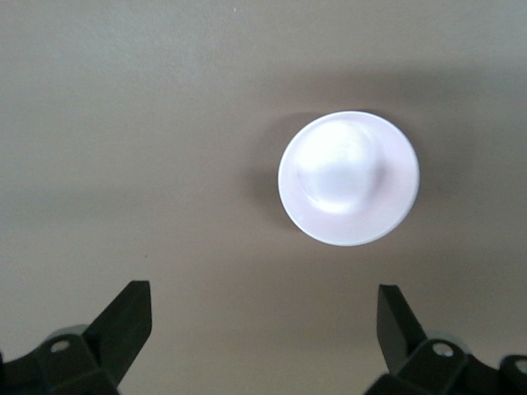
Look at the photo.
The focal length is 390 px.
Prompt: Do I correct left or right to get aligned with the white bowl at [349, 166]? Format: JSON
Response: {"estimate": "right"}

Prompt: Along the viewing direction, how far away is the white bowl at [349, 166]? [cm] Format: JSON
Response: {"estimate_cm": 37}

